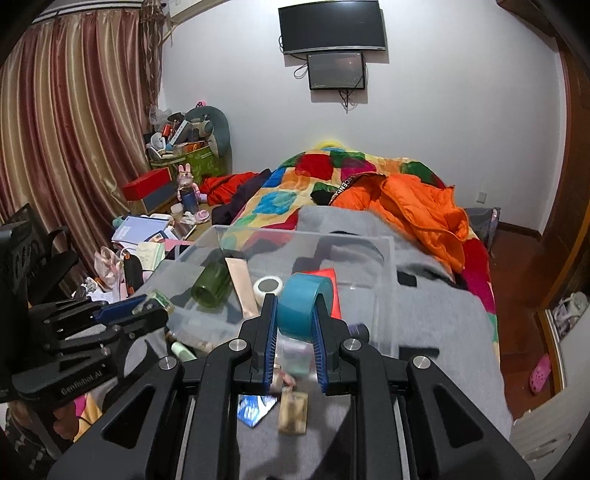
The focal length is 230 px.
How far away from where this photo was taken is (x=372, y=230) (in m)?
0.446

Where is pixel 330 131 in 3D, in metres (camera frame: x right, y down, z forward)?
(0.305, -0.865, 1.568)

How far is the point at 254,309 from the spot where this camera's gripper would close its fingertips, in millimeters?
153

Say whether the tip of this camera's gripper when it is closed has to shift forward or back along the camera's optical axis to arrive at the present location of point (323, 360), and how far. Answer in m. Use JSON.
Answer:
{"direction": "back", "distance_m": 0.058}

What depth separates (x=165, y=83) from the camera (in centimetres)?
161.1

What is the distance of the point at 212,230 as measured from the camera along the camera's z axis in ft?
1.076

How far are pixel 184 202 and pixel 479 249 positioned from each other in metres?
1.363

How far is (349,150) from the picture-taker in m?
0.941

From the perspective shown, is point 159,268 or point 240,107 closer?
point 159,268

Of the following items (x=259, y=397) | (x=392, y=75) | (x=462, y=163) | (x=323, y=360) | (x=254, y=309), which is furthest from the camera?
(x=462, y=163)

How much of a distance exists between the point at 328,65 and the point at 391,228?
4.590 ft

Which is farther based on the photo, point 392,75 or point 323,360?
point 392,75

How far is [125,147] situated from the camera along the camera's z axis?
137.4 cm

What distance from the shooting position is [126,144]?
4.506 ft

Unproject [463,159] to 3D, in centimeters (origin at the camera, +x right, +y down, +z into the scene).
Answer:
(132.8, -65.6, 128.2)

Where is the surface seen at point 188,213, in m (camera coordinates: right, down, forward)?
(-0.531, -0.166, 1.103)

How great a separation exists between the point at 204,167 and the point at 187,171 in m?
0.571

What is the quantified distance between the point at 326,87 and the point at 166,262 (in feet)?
5.041

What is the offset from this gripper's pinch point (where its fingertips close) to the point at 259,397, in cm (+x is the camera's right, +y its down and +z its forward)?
(-3.0, 10.5, 4.7)

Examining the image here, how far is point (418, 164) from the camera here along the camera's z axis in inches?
31.64

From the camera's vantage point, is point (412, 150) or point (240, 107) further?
point (240, 107)

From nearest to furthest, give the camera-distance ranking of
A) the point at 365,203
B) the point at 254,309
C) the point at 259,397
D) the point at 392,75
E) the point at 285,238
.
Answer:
the point at 259,397
the point at 254,309
the point at 285,238
the point at 365,203
the point at 392,75

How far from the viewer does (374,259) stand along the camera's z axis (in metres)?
0.273

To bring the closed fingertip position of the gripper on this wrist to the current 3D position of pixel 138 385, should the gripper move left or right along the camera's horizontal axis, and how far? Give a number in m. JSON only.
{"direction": "left", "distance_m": 0.048}

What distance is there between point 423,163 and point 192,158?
5.844ft

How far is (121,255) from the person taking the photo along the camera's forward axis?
740mm

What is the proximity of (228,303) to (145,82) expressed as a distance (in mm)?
2292
